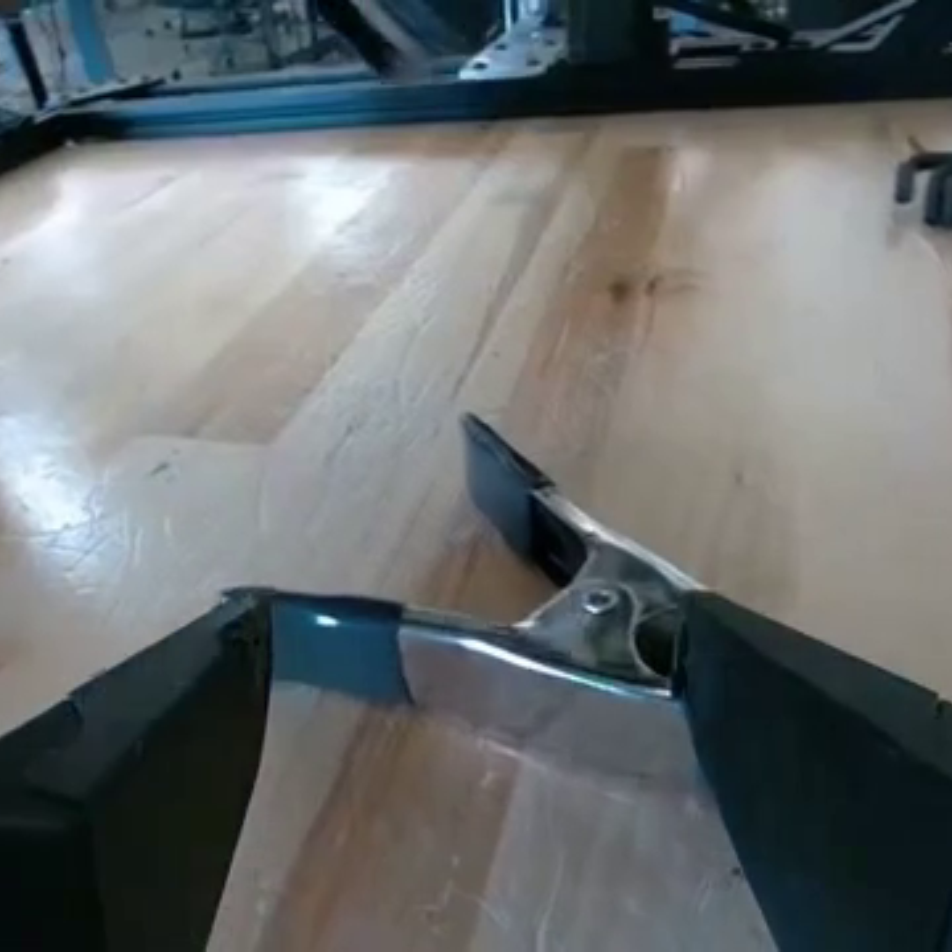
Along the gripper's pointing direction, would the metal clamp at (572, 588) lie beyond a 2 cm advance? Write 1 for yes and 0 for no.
1
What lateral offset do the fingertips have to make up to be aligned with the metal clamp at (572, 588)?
For the metal clamp at (572, 588): 17 mm right.
